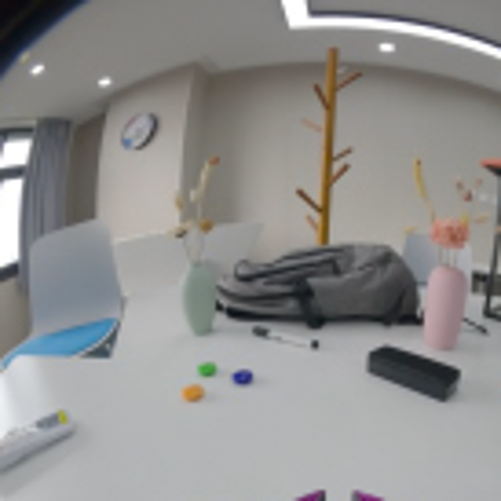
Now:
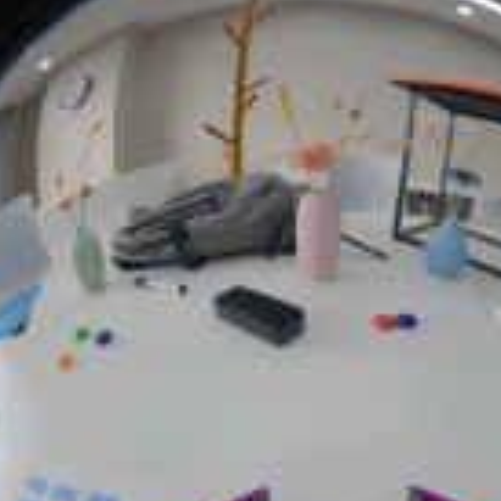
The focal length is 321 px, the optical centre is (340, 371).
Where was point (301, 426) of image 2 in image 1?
[490, 464]
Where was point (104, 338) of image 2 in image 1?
[241, 377]
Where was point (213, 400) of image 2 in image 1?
[402, 443]
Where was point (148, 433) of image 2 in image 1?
[342, 471]
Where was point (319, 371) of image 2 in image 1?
[483, 422]
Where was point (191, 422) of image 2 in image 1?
[388, 461]
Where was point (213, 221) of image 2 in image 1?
[338, 283]
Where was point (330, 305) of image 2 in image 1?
[464, 370]
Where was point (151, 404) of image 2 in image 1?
[334, 444]
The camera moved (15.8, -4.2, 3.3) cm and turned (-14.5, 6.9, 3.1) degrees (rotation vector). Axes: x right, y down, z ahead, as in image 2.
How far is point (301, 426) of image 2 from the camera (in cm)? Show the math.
Same point in image 1: (490, 464)
Lens distortion: too large to triangulate
Estimated depth ≈ 29.7 cm
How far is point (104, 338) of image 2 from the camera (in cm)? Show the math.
Same point in image 1: (241, 377)
Lens distortion: too large to triangulate
Estimated depth ≈ 37.2 cm
